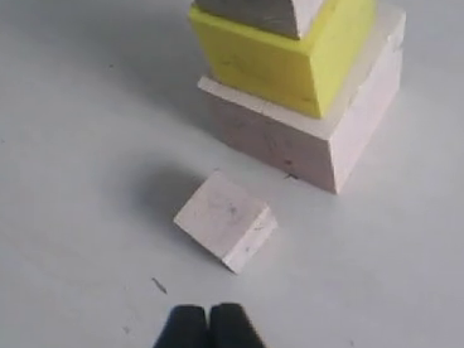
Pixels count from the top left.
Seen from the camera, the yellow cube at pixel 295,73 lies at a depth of 272 millimetres.
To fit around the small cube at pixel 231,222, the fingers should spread 51 millimetres.
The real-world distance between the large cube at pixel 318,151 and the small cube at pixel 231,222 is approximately 61 millimetres.
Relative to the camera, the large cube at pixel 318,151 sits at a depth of 321 millimetres.
